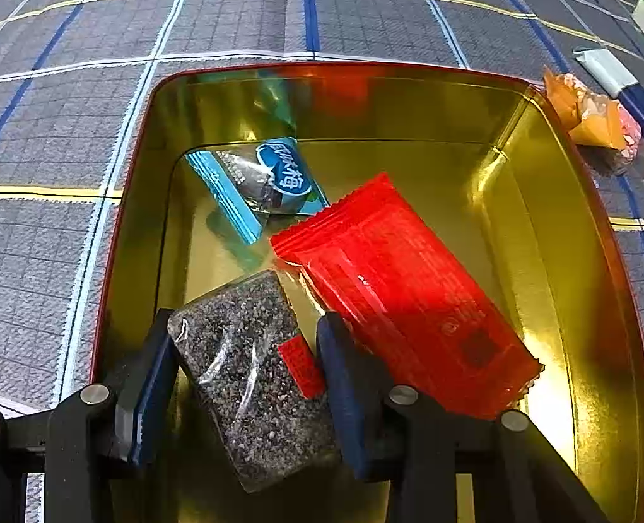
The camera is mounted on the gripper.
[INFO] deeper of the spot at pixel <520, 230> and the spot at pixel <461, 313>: spot at pixel <520, 230>
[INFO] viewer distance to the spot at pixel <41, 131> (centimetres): 17.9
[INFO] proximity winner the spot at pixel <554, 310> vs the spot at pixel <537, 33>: spot at pixel <554, 310>
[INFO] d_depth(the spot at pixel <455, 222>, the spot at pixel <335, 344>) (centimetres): 7.3
